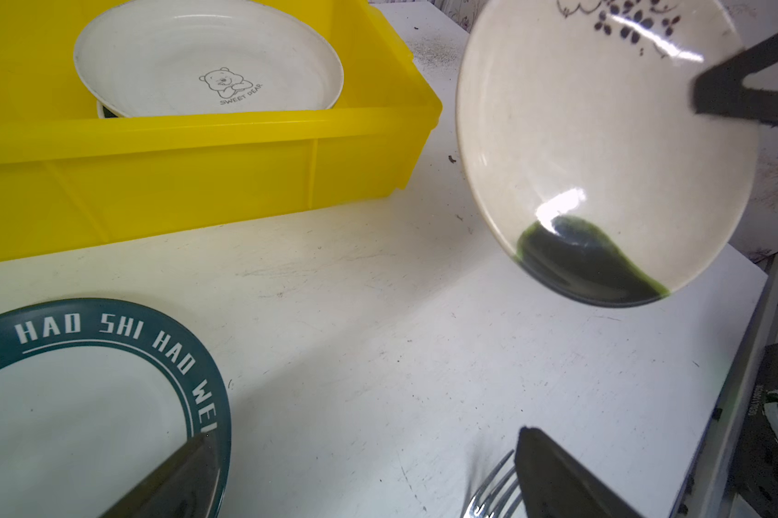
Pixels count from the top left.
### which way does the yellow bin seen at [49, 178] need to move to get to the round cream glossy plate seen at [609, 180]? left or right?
right

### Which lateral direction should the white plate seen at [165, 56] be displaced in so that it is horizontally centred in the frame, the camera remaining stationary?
right

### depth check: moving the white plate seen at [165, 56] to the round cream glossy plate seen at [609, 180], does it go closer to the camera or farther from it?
closer

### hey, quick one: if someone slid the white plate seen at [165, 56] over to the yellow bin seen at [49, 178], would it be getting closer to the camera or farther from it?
closer

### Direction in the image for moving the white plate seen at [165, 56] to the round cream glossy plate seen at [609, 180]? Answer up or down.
down

